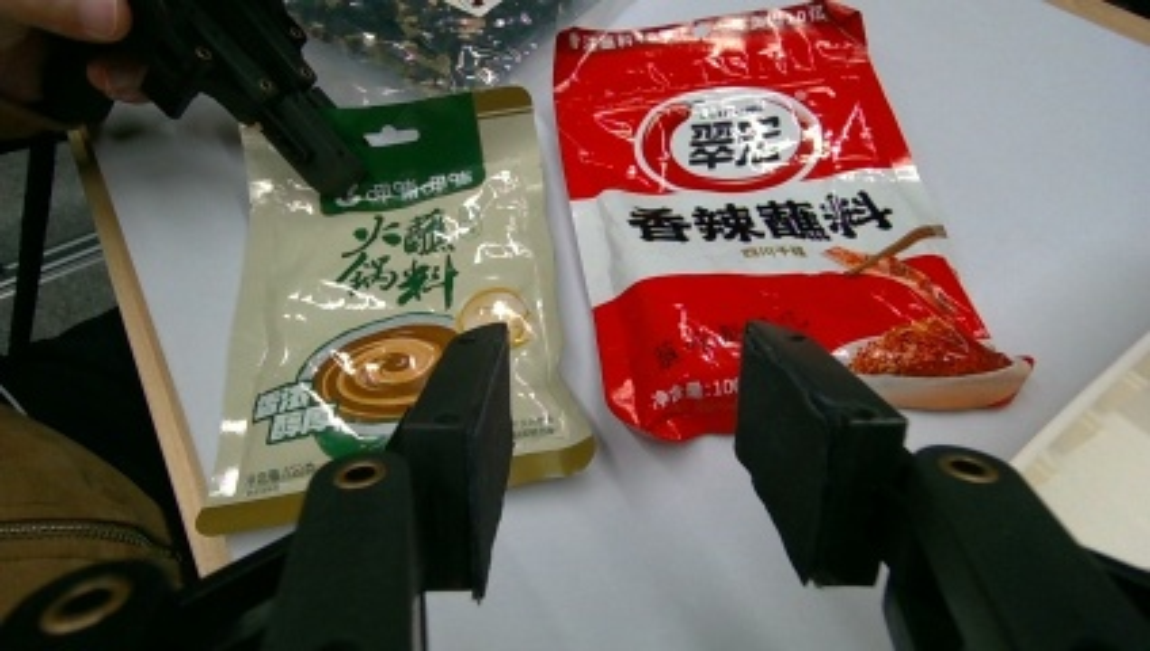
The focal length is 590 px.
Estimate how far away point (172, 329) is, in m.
0.23
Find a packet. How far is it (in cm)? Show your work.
Pixel: (744, 185)
Endpoints: (578, 239), (928, 201)
Apparent size = √((928 - 578)² + (239 - 201)²) = 352 px
True size ≈ 15.1 cm
Distance from the camera = focal length × true size / apparent size = 590 × 15.1 / 352 = 25.3 cm
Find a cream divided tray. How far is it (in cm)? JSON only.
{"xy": [1083, 462], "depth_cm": 19.0}
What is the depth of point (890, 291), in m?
0.22
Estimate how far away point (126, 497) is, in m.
0.26
